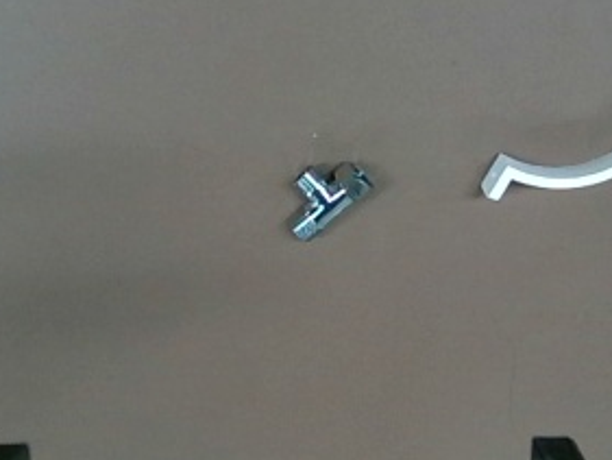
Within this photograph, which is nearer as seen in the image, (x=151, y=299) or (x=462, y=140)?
(x=462, y=140)

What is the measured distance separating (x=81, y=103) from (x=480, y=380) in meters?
0.324

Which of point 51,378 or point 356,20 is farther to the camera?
point 51,378

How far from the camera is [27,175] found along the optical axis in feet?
1.822

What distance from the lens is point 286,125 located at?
1.771ft

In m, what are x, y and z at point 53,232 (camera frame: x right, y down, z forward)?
(-0.166, 0.000, 0.567)

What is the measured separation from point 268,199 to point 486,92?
15.7cm

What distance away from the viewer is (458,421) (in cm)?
59.8

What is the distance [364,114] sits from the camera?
536 mm

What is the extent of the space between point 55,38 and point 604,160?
35.8 cm

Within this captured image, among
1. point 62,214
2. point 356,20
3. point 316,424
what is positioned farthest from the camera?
point 316,424

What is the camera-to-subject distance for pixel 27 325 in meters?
0.587

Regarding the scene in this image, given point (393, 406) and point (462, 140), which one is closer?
point (462, 140)

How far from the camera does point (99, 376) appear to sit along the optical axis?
23.47 inches

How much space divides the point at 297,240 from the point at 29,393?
216 mm

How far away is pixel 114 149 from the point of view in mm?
548

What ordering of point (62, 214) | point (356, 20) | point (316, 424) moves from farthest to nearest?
1. point (316, 424)
2. point (62, 214)
3. point (356, 20)

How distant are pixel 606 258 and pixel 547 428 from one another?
5.06 inches

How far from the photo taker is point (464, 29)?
518 mm

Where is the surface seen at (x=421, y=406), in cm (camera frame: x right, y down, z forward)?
(8.0, 12.0, 59.6)

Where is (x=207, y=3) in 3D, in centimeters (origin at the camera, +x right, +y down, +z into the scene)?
(-6.1, -14.2, 51.8)

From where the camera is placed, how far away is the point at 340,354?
586 millimetres

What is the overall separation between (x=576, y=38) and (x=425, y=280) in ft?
0.607
